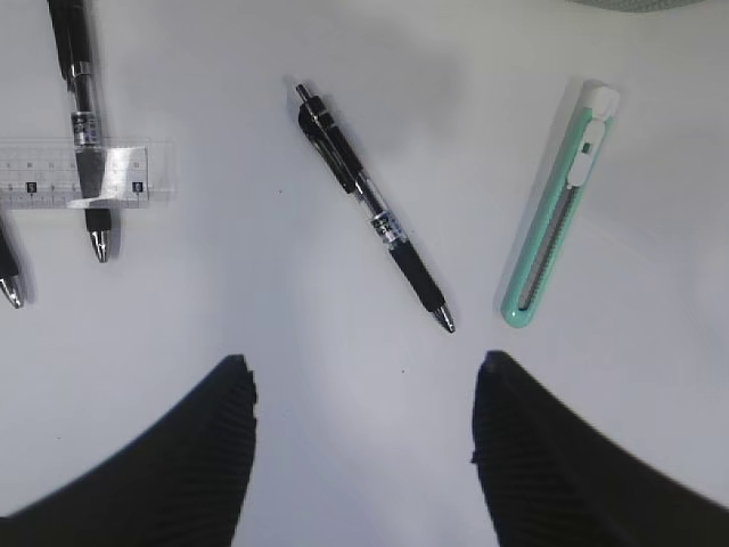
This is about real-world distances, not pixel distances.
Input: Estimate the distance that separates the spot at pixel (297, 519) and the spot at pixel (330, 348). No need to be exact.
Output: 10 cm
Input: depth from camera for the spot at pixel (330, 348)
No need to be exact.
Output: 30 cm
Input: Estimate how far from the lens the spot at pixel (674, 369) is. No need to be exact.
Output: 30 cm
